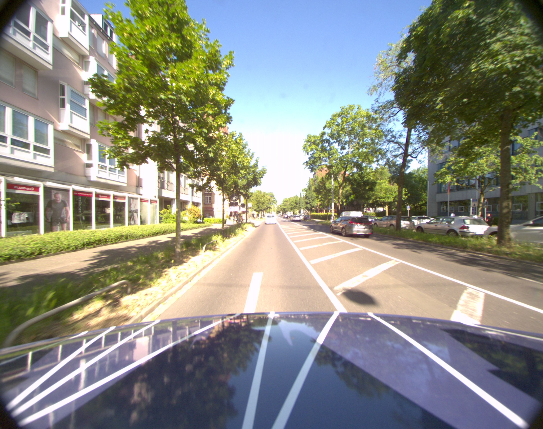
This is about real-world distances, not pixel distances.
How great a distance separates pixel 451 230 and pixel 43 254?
18.5 metres

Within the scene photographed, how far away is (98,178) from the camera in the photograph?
13398 mm

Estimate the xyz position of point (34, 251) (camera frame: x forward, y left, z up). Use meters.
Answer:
(5.75, 7.19, -1.06)

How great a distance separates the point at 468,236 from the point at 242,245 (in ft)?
41.3

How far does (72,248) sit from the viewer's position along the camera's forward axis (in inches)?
266

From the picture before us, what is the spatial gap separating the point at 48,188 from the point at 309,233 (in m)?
15.8

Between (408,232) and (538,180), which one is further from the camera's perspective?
(538,180)

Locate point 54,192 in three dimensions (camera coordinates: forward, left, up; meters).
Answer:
(9.67, 11.08, 1.24)

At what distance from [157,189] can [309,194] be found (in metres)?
31.4

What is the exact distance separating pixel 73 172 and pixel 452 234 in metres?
22.9

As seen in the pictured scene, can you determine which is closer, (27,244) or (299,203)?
(27,244)

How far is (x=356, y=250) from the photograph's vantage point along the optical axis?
8619 millimetres

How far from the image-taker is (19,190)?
8.33 meters

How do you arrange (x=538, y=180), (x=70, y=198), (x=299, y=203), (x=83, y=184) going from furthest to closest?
(x=299, y=203) → (x=538, y=180) → (x=83, y=184) → (x=70, y=198)

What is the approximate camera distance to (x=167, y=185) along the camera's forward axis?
824 inches

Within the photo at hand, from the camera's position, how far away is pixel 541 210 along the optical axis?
21.8m

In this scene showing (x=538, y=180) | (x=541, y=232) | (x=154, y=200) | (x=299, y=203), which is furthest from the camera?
(x=299, y=203)

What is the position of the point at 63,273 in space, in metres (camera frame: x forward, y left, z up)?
(4.93, 5.40, -1.47)

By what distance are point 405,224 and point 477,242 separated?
792cm

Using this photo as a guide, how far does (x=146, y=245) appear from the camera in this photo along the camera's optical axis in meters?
9.10

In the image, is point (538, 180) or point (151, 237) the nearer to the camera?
point (151, 237)

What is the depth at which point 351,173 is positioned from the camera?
26.1m

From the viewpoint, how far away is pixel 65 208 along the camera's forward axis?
10196 millimetres
